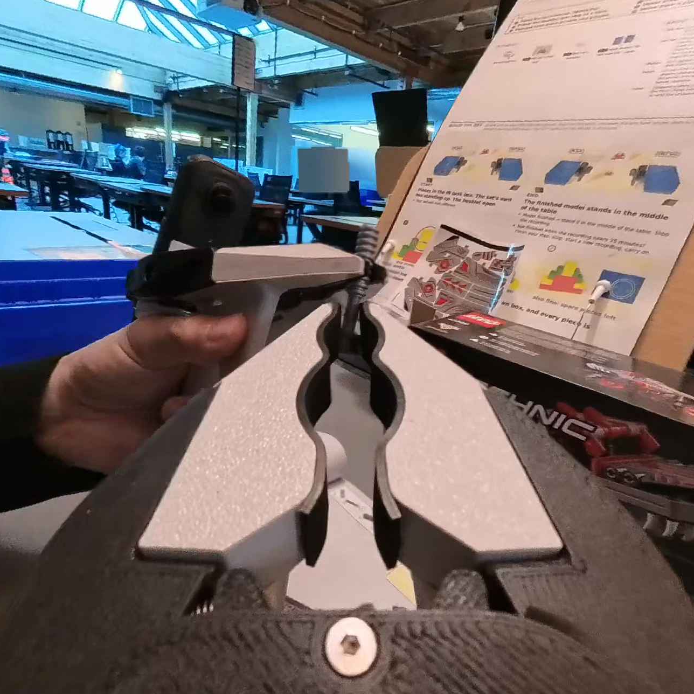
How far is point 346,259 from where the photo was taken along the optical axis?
5.75 inches

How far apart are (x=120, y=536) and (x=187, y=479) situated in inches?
0.49

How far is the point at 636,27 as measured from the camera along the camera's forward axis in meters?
0.416

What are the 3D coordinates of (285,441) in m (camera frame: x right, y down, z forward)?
(-0.011, 0.017, 0.082)

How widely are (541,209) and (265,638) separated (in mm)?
435

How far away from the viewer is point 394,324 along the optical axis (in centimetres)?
11.7

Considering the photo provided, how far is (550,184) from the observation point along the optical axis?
0.406m

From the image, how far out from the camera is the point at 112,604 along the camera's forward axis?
0.189ft

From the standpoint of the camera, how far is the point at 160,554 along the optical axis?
6.4cm

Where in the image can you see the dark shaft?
[354,303]

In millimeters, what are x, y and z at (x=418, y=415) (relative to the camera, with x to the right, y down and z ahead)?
(15, 13, 88)

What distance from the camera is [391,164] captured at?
205.3cm

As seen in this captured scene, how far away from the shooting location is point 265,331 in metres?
0.171

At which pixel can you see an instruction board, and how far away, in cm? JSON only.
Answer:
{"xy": [617, 162], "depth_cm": 37.5}

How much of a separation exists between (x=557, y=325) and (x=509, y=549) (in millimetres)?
340

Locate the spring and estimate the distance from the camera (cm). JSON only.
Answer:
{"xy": [368, 244], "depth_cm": 15.1}
